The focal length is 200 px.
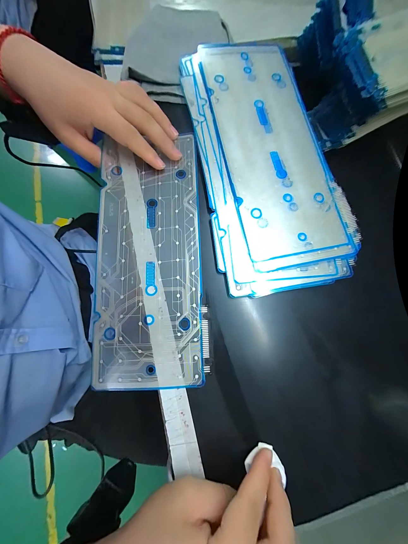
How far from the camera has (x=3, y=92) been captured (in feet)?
0.687

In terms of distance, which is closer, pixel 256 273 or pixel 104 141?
pixel 256 273

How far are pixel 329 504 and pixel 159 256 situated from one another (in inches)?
10.62

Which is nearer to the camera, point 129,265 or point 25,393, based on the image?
point 129,265

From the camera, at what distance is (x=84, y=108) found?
7.75 inches

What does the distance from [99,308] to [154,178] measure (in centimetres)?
15.6

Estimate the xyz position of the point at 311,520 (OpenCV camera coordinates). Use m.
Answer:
(0.090, 0.208, 0.164)

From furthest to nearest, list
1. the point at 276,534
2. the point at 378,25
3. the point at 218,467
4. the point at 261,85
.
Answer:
the point at 261,85, the point at 378,25, the point at 218,467, the point at 276,534

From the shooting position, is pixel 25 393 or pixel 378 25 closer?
pixel 378 25

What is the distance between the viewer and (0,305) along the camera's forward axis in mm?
196

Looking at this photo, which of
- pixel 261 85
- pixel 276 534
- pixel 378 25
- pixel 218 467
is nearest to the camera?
pixel 276 534

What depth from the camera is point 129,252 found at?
0.208m

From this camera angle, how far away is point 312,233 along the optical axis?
0.204 metres

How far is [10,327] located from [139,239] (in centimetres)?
17.5

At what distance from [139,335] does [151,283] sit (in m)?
0.053

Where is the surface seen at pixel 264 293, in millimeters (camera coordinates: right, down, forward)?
(61, 22, 195)

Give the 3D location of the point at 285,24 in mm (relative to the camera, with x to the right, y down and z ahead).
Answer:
(134, -409, 323)

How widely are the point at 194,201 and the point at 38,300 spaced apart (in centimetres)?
23.5

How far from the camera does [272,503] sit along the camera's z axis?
14.5 centimetres

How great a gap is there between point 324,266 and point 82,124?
0.291 m

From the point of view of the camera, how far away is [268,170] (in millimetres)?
219

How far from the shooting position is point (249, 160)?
0.722 ft

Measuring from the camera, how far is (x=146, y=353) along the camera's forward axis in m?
0.187
